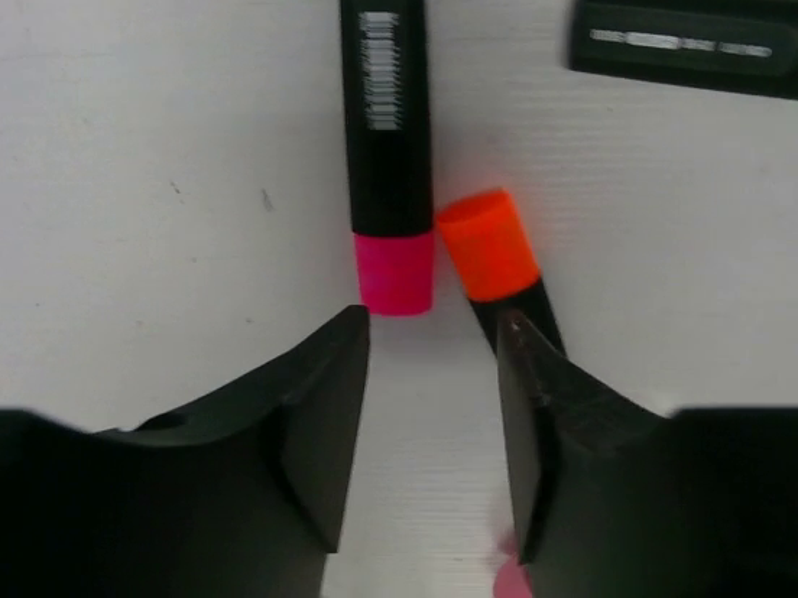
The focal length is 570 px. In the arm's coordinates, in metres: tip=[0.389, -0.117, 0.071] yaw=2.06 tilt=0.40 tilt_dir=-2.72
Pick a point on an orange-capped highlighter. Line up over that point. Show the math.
Orange-capped highlighter: at (480, 226)
Where the gripper would land: (432, 246)
Offset right in the picture ≈ 0.015 m
Offset up in the picture ≈ 0.008 m
Picture right, in the arm's axes = (cos(yaw), sin(yaw)) = (cos(2.06), sin(2.06)) = (-0.470, 0.883)
Picture up, in the arm's axes = (-sin(yaw), cos(yaw)) = (-0.883, -0.470)
Move = offset right × picture right + offset up × picture up = 0.015 × (-0.470, 0.883) + 0.008 × (-0.883, -0.470) = (-0.014, 0.009) m
Target = tip + move = (0.389, -0.117) + (-0.014, 0.009) = (0.375, -0.108) m
Length of the move = √((-0.014)² + 0.009²) = 0.017 m
Lined up before the move (within 0.02 m)? 0.017 < 0.02, so yes
